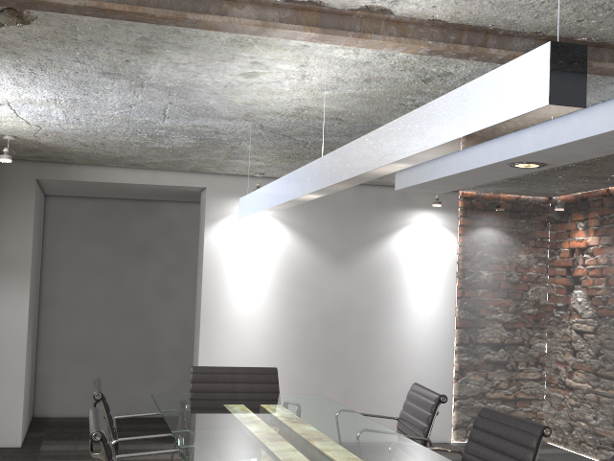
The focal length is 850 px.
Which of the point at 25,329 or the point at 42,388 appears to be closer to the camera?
the point at 25,329

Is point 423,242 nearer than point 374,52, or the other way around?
point 374,52

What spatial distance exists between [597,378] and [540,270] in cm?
97

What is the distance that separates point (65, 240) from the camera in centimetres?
781

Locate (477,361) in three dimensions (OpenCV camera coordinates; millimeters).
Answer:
(1368, 1053, 6788)

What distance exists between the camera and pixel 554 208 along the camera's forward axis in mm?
5788

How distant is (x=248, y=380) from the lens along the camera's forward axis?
4578 millimetres

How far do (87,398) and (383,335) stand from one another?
9.23 ft

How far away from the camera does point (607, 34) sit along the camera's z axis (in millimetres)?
2771

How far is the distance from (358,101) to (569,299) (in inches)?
95.7

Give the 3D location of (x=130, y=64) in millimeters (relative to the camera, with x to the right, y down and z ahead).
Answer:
(-707, -665, 3427)

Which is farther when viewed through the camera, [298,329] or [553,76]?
[298,329]

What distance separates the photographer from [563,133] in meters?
4.04

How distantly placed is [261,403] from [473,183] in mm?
2348

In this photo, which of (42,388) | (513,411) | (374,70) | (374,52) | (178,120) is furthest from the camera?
(42,388)

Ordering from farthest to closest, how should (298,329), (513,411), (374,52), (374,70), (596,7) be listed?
(298,329), (513,411), (374,70), (374,52), (596,7)

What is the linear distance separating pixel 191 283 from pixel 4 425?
7.55 ft

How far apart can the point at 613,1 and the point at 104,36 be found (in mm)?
1712

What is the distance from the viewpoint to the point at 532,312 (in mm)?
5998

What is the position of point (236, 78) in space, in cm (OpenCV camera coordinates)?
(-30, -64, 358)

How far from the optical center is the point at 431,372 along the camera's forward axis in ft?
23.5

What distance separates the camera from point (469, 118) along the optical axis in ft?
5.85

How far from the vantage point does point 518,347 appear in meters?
6.16
